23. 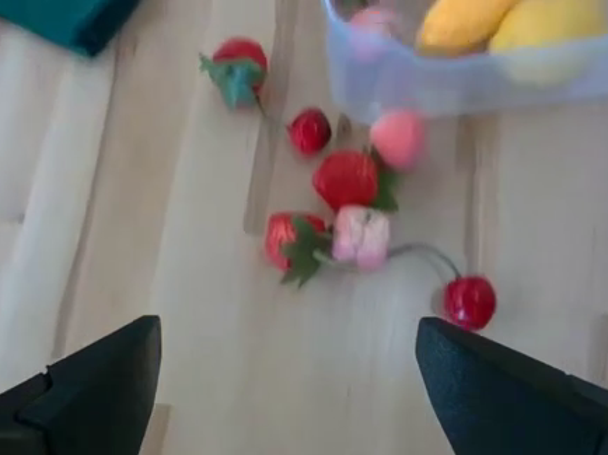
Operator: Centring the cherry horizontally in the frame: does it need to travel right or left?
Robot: left
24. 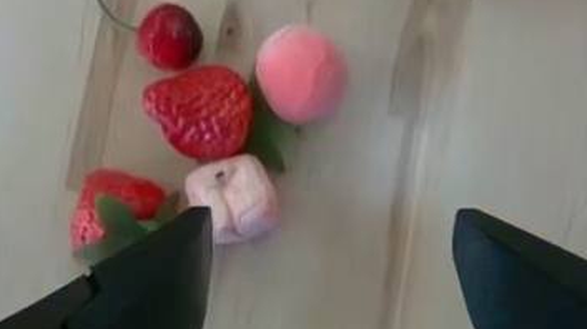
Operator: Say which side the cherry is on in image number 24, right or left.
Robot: left
